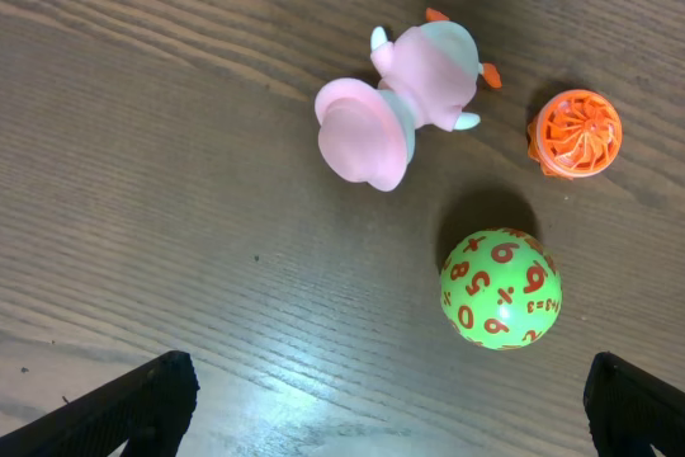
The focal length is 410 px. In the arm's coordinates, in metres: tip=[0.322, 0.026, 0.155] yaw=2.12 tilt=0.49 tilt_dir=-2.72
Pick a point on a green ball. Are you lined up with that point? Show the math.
Green ball: at (500, 278)
Spot straight below the gripper: (363, 289)
Offset right in the image ~ 0.065 m
Offset up in the image ~ 0.013 m
Image right, in the arm's axes = (cos(yaw), sin(yaw)) = (cos(2.12), sin(2.12)) = (-0.522, 0.853)
Image up, in the arm's axes = (-sin(yaw), cos(yaw)) = (-0.853, -0.522)
Move = offset right * image right + offset up * image up = 0.065 * (-0.522, 0.853) + 0.013 * (-0.853, -0.522) = (-0.045, 0.049) m
Target = tip + move = (0.322, 0.026) + (-0.045, 0.049) = (0.277, 0.075) m
Length of the move = sqrt((-0.045)**2 + 0.049**2) = 0.067 m
Lined up (within 0.02 m)? 0.067 >= 0.02, so no
